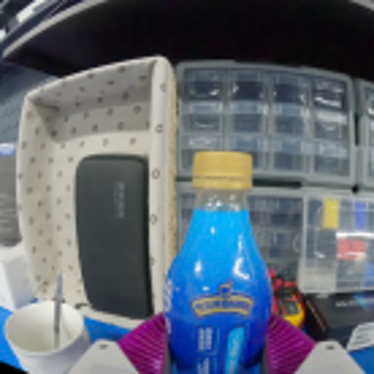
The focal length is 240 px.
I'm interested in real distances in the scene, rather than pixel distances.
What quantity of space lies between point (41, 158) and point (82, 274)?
0.689ft

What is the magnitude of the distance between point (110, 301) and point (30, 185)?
0.742ft

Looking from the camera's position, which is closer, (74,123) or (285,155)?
(285,155)

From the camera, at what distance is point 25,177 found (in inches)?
12.49

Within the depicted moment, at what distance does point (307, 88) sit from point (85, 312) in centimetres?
47.7

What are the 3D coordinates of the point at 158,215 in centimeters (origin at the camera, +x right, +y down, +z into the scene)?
(-3.2, 3.1, 26.0)

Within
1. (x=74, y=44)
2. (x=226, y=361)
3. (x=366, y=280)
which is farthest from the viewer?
(x=74, y=44)

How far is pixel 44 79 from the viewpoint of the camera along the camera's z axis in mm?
600

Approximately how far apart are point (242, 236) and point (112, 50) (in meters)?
0.44

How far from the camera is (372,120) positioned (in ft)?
0.92

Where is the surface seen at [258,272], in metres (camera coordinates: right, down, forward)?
(0.031, 0.037, 0.094)

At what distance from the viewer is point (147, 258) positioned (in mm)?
276

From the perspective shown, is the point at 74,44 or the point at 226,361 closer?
the point at 226,361

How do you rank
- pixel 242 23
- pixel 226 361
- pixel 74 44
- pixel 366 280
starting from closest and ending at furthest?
pixel 226 361 < pixel 366 280 < pixel 242 23 < pixel 74 44

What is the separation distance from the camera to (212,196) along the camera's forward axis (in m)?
0.10

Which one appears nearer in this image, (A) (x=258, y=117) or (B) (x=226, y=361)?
(B) (x=226, y=361)

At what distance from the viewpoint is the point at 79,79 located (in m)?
0.28

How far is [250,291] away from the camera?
8.9 centimetres

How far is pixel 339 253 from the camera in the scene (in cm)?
25.3

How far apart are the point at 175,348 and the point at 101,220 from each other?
20.8 cm

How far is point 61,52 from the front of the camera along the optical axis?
0.35 metres

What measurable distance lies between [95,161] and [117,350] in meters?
0.23

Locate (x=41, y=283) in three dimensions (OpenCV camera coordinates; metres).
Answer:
(-0.262, 0.156, 0.332)
